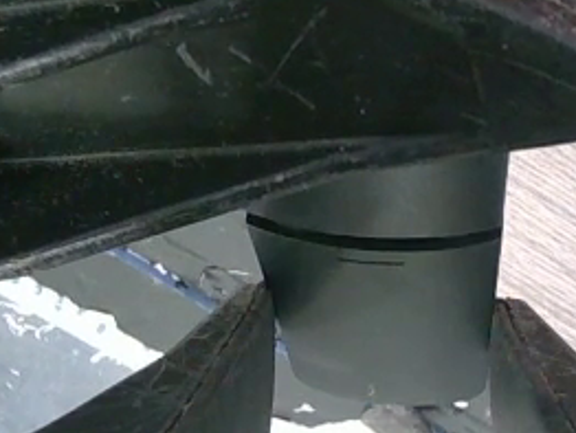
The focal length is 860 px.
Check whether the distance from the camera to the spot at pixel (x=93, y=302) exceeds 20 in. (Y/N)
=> N.
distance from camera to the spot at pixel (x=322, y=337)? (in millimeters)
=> About 147 mm.
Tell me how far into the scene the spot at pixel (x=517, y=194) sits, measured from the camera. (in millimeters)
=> 286 mm.
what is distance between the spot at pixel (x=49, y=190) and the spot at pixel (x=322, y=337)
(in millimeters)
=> ~60 mm
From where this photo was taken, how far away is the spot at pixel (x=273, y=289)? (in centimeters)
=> Roughly 14.6 cm.
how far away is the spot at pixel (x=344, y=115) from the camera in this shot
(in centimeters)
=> 8.8 cm or so.
